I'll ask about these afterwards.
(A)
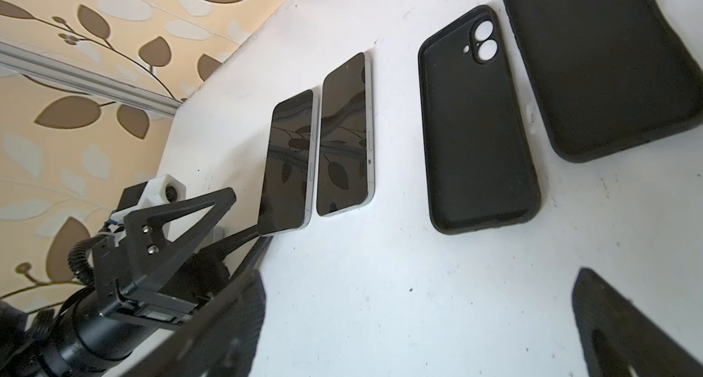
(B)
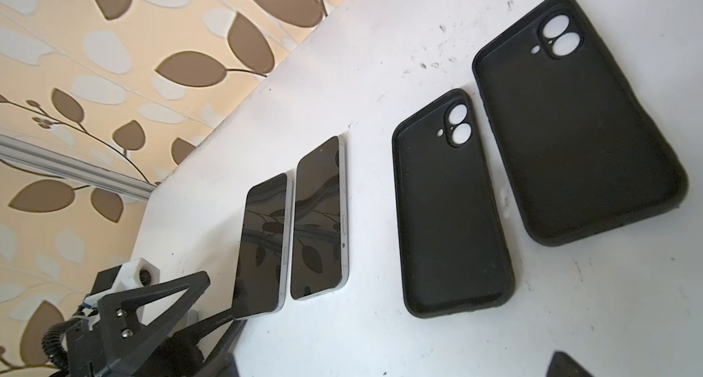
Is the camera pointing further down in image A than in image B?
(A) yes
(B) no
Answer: (A) yes
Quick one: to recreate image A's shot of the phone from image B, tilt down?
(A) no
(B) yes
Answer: (B) yes
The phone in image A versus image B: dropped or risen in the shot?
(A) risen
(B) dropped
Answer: (A) risen
